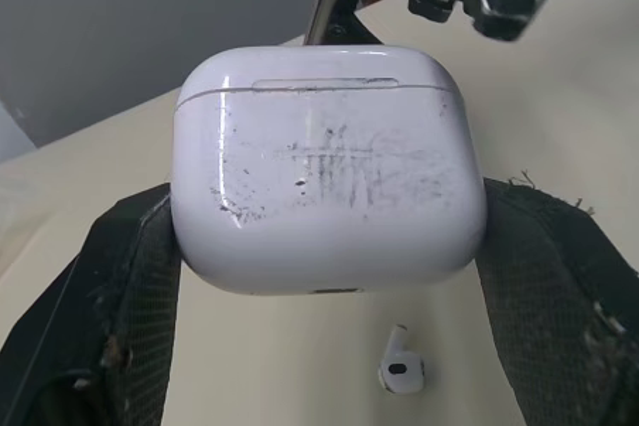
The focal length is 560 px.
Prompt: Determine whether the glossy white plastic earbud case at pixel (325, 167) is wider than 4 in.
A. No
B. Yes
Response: A. No

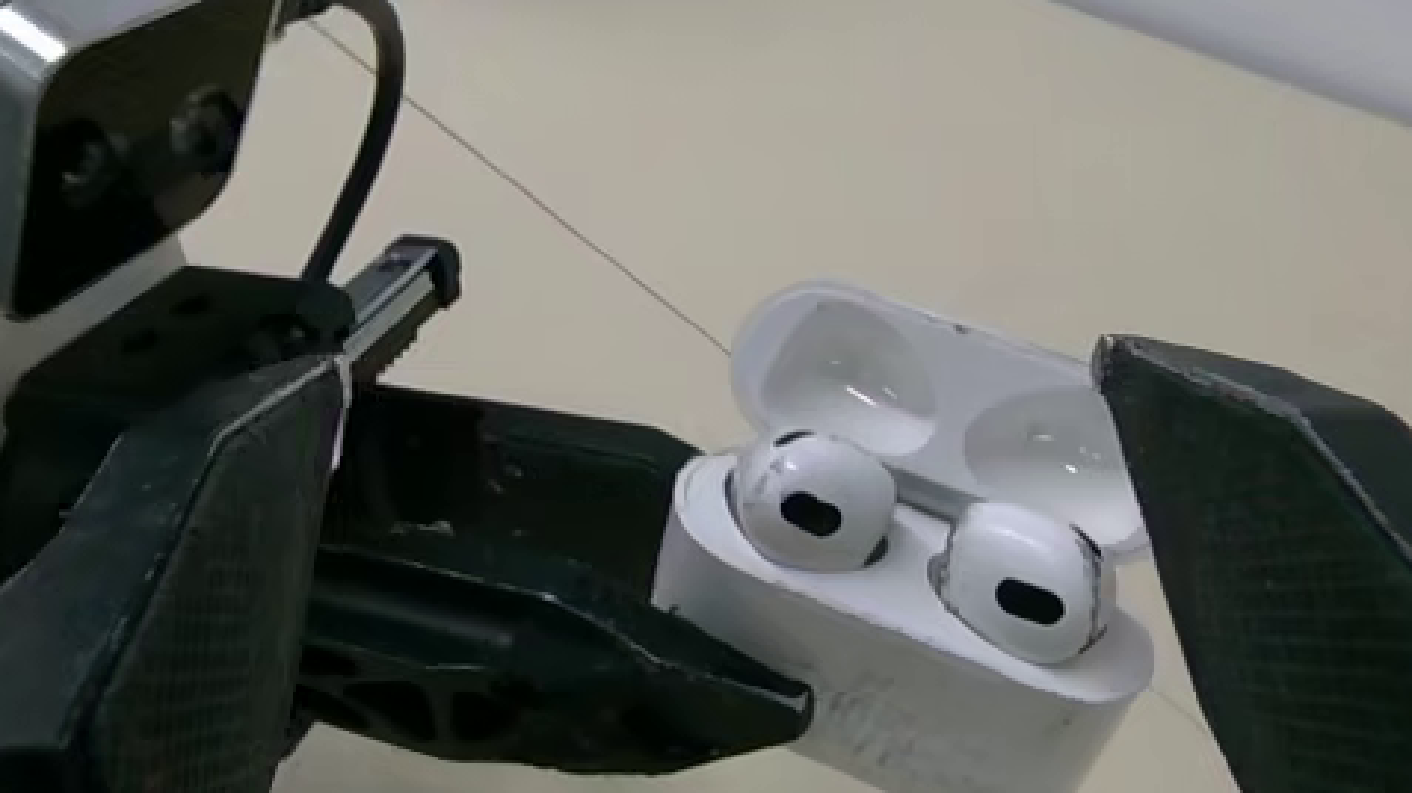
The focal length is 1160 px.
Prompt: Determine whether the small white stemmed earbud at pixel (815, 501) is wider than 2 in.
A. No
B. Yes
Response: A. No

